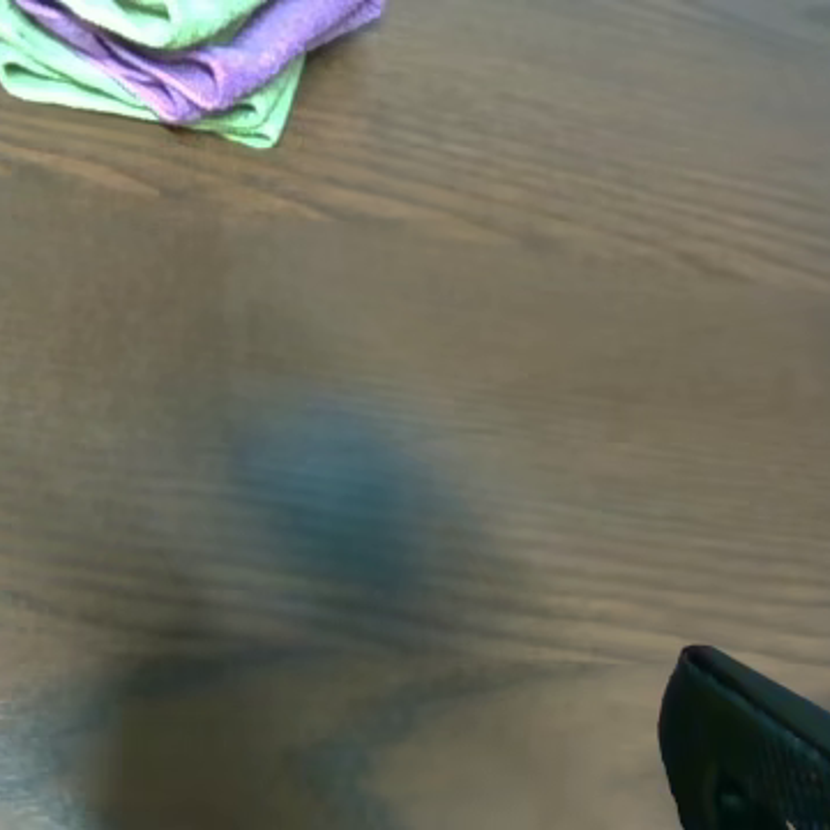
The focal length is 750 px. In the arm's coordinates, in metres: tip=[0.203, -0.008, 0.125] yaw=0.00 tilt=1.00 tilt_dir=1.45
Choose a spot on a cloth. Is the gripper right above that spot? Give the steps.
Cloth: at (192, 81)
Spot straight below the gripper: (219, 776)
Gap right in the image ≈ -0.031 m
Gap up in the image ≈ 0.242 m
Image right, in the arm's axes = (cos(yaw), sin(yaw)) = (cos(0.00), sin(0.00)) = (1.000, 0.000)
Image up, in the arm's axes = (-sin(yaw), cos(yaw)) = (0.000, 1.000)
Move = gap right × image right + gap up × image up = -0.031 × (1.000, 0.000) + 0.242 × (0.000, 1.000) = (-0.031, 0.242) m
Target = tip + move = (0.203, -0.008) + (-0.031, 0.242) = (0.172, 0.234) m
Distance to move = √((-0.031)² + 0.242²) = 0.244 m
Lined up (within 0.02 m)? 0.244 ≥ 0.02, so no
